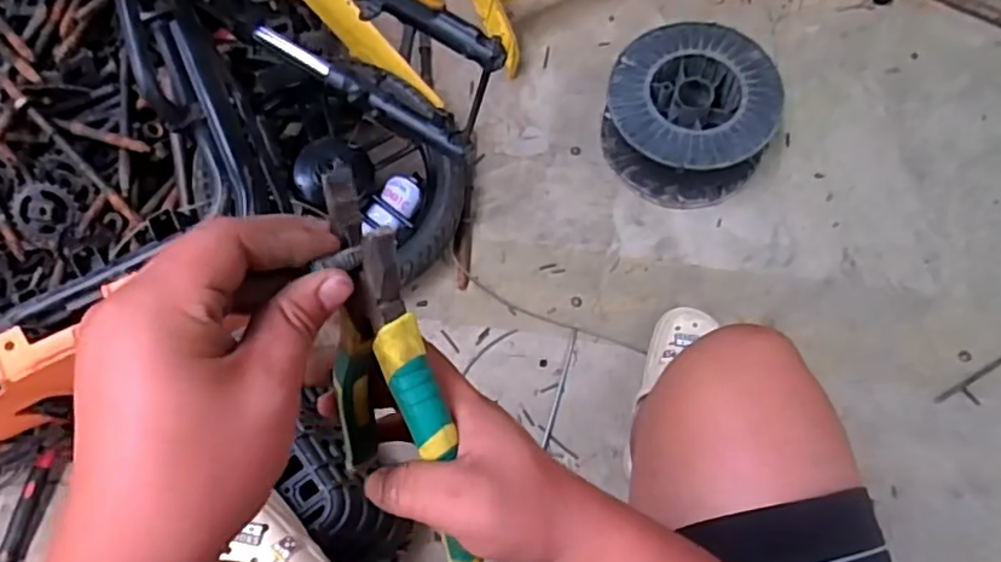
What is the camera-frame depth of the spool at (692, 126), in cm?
109.6
